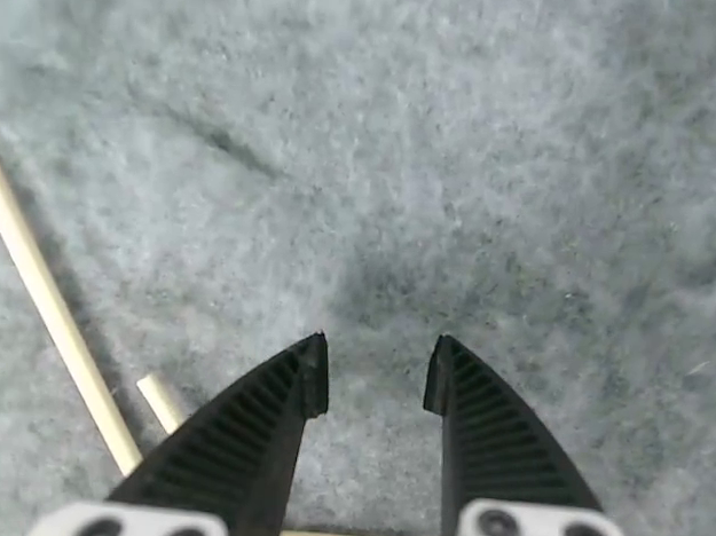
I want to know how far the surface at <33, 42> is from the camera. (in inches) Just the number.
4.6
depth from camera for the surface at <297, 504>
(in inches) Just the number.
5.6
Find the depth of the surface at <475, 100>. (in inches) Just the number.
4.8
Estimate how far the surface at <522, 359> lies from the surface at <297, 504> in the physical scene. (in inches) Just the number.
2.9
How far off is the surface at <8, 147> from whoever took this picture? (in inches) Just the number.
4.8
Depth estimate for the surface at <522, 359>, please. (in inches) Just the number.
5.3
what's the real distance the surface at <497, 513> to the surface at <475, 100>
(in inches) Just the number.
3.5
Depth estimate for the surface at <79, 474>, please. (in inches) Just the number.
5.5
